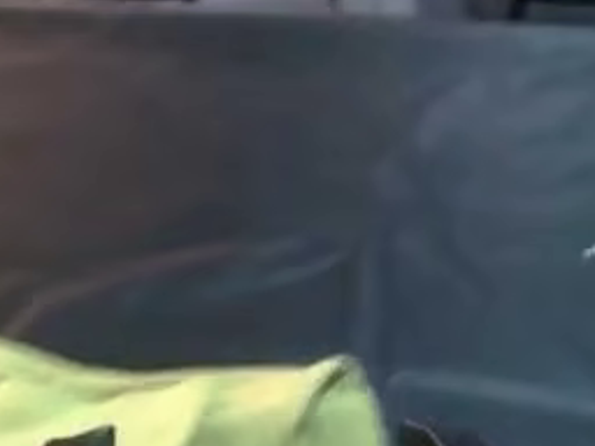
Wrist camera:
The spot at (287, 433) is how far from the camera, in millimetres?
About 289 mm.
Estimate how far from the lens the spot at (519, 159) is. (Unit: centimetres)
About 46.6 cm.
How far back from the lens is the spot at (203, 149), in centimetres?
About 47.7 cm.
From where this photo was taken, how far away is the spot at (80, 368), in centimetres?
About 34.7 cm.
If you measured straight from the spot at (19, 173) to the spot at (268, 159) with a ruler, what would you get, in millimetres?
About 154 mm.
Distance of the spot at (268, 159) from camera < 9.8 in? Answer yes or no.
No.
